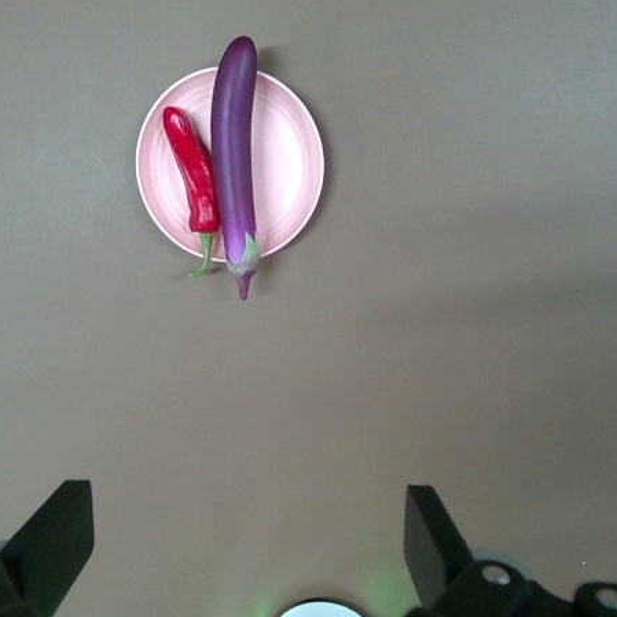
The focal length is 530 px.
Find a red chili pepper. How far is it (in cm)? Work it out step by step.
Position in the image: (194, 164)
Endpoints: (181, 109), (208, 262)
Apparent size = √((208 − 181)² + (262 − 109)²) = 155 px
Real size ≈ 15.9 cm
Distance = focal length × real size ÷ apparent size = 530 × 15.9 ÷ 155 = 54.4 cm
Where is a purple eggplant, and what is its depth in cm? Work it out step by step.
Position in the image: (238, 69)
Endpoints: (232, 42), (236, 282)
Apparent size = √((236 − 232)² + (282 − 42)²) = 240 px
Real size ≈ 23.1 cm
Distance = focal length × real size ÷ apparent size = 530 × 23.1 ÷ 240 = 51.0 cm
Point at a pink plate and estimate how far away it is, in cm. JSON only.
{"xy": [286, 143], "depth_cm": 56.2}
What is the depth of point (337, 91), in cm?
55.2
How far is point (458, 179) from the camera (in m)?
0.56
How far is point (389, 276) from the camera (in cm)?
59.3
